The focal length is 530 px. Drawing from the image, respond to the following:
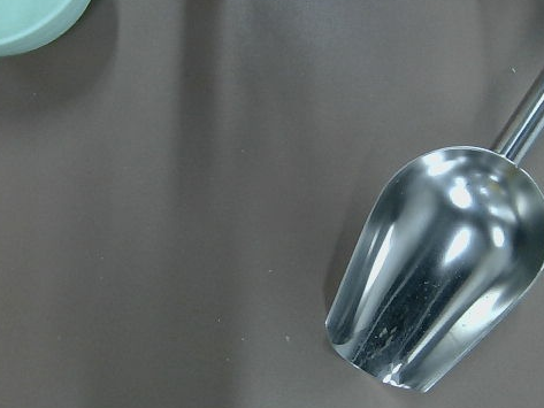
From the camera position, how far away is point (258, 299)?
0.331 m

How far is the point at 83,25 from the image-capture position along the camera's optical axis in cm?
34.9

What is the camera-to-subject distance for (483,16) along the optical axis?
343mm

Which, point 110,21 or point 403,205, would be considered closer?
point 403,205

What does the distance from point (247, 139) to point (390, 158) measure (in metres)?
0.092

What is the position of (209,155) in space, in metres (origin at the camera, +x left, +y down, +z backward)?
(0.040, -0.031, -0.339)

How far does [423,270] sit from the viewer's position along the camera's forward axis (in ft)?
1.006

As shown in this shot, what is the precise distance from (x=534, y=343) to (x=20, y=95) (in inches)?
14.14

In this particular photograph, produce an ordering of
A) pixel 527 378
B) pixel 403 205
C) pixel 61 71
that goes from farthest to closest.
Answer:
1. pixel 61 71
2. pixel 527 378
3. pixel 403 205

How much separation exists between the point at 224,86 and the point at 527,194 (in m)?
0.192

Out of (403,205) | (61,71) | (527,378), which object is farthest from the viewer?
(61,71)

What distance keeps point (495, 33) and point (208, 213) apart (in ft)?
0.719

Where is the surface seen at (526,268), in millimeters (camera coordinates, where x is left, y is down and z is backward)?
(-140, 36, -293)

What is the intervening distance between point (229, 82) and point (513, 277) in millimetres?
207

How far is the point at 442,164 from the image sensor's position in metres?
0.297

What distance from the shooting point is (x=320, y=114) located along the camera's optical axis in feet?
1.115

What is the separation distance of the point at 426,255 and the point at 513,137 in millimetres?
82

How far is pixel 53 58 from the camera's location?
0.347 m

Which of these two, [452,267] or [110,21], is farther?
[110,21]

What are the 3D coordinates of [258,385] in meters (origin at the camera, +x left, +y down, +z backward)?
(0.008, 0.110, -0.326)

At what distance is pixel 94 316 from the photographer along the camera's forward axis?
1.087 ft

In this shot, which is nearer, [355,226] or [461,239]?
[461,239]

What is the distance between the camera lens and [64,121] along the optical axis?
0.343 meters
